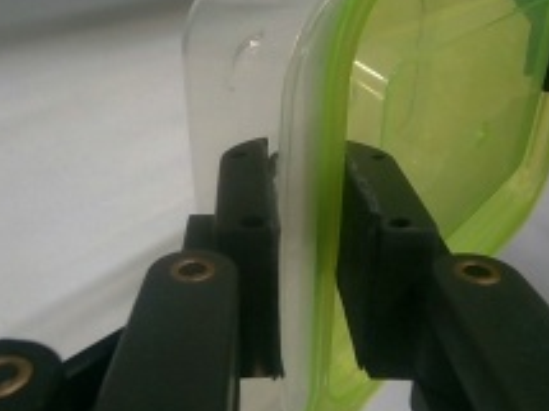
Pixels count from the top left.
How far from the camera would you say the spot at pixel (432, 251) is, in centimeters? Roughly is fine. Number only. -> 8
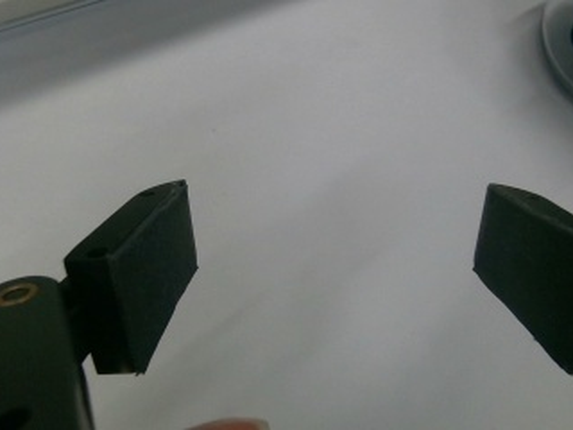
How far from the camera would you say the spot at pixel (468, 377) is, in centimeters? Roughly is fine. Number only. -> 16
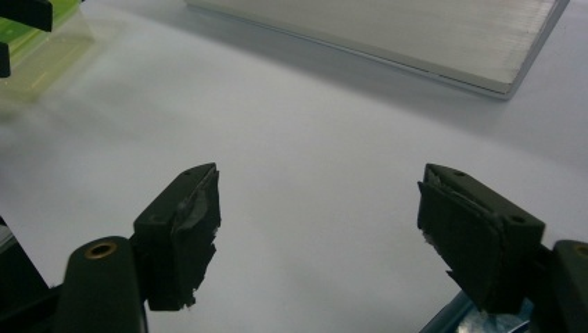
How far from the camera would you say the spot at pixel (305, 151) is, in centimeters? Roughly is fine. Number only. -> 24
